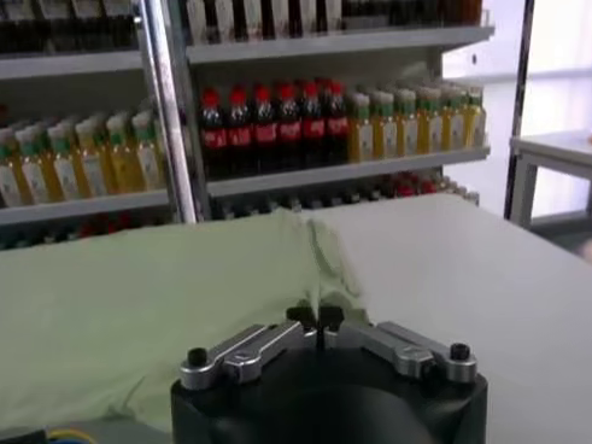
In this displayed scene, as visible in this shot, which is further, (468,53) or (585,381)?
(468,53)

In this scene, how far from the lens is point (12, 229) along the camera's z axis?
1.31m

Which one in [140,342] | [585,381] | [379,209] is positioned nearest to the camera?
[585,381]

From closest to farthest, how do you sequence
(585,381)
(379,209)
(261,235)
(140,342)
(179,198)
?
1. (585,381)
2. (140,342)
3. (261,235)
4. (379,209)
5. (179,198)

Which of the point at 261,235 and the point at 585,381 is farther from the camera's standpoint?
the point at 261,235

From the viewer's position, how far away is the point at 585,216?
2.25 meters

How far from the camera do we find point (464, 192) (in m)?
1.33

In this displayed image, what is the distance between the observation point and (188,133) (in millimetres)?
1047

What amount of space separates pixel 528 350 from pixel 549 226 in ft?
7.43

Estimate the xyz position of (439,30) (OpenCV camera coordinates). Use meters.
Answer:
(0.409, -0.543, 1.126)

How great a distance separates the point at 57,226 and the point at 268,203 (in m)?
0.70

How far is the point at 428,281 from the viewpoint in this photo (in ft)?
1.39

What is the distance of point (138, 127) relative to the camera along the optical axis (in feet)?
3.54

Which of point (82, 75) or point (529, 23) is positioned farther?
point (82, 75)

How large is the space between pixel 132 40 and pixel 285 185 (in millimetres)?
553

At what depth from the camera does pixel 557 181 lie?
2.17 meters

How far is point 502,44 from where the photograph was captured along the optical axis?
5.459 ft

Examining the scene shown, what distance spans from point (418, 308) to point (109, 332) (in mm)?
300

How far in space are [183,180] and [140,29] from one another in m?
0.35

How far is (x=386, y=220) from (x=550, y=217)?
2.11 m

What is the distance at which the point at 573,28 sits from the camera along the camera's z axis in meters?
1.79

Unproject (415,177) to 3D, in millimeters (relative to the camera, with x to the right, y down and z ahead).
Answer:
(417, -153, 1385)

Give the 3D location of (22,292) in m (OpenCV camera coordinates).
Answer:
(-0.322, 0.083, 0.474)
